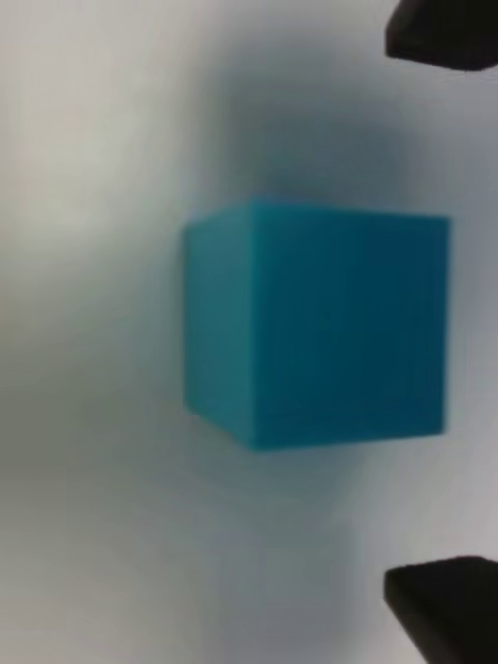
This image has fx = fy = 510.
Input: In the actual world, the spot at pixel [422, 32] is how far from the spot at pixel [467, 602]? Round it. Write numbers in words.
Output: ten centimetres
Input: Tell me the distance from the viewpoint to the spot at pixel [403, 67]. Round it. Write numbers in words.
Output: fifteen centimetres
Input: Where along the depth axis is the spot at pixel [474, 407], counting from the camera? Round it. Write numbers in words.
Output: seventeen centimetres
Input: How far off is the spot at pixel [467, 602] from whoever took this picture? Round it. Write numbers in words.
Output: nine centimetres
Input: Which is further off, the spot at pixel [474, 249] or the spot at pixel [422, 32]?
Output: the spot at pixel [474, 249]
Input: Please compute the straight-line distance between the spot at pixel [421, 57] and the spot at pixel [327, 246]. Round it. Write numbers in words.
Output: four centimetres
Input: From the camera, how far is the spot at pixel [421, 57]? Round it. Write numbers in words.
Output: ten centimetres
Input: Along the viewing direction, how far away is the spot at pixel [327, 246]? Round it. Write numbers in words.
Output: ten centimetres
